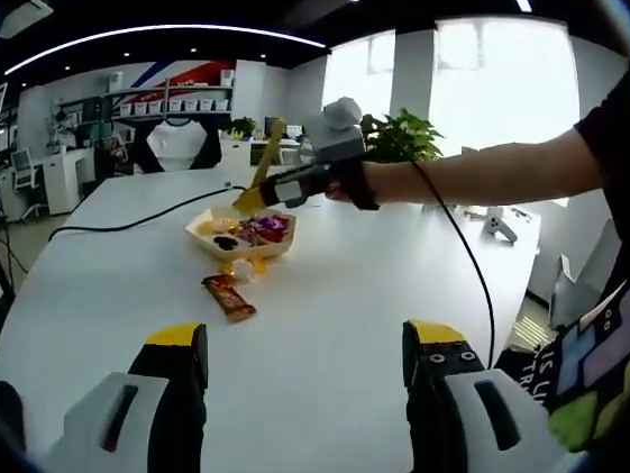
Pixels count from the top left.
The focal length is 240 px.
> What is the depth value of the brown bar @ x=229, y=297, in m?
About 0.269 m from the camera.
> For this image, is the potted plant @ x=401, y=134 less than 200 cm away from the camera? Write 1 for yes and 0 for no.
1
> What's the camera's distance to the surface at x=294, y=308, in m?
Roughly 0.286 m.
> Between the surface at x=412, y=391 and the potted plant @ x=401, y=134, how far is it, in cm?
It comes to 91.6 cm.
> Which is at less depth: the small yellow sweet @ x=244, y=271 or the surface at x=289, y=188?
That would be the surface at x=289, y=188.
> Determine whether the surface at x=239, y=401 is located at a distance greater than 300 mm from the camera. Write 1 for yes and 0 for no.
0
